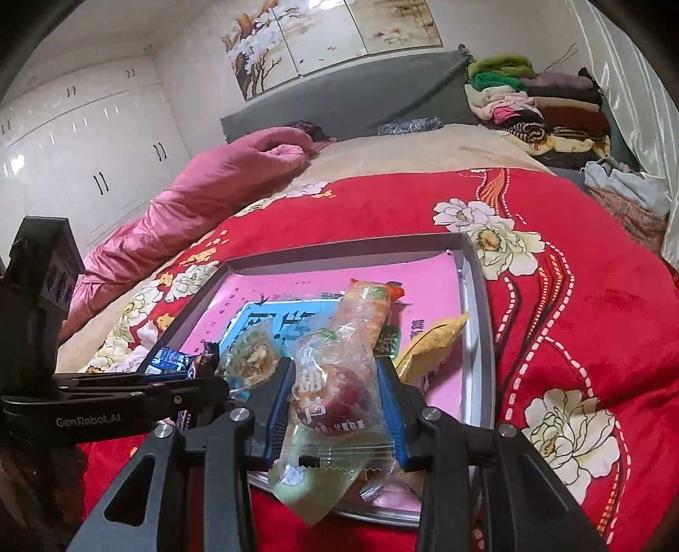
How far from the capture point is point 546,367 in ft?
0.37

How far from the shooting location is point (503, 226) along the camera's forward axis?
0.790 ft

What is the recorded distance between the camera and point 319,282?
274 millimetres

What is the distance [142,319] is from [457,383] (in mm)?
420

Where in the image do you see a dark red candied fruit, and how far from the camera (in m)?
(340, 382), 0.097 m

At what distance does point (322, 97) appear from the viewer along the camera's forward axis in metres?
1.59

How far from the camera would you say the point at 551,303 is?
0.14m

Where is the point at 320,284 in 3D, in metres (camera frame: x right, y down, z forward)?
(-0.017, -0.013, 0.271)

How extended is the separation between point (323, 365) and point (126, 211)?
104.43 inches

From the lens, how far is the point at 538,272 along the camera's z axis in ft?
0.59

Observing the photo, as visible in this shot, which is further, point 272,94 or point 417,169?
point 272,94

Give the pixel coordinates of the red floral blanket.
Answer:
[573,323]

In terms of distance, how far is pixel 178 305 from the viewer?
0.31m

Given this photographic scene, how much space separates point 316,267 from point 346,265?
0.120 feet

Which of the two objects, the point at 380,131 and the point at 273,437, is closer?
the point at 273,437

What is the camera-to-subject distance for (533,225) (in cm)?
23.5

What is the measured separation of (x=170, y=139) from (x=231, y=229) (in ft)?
8.92

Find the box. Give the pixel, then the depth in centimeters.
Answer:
(478, 340), 14.9 centimeters

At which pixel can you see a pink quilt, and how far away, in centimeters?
(204, 195), 66.7 centimeters

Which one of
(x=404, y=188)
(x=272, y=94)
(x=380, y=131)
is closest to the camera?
(x=404, y=188)

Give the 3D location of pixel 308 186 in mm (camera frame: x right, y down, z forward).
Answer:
(-68, -273, 598)
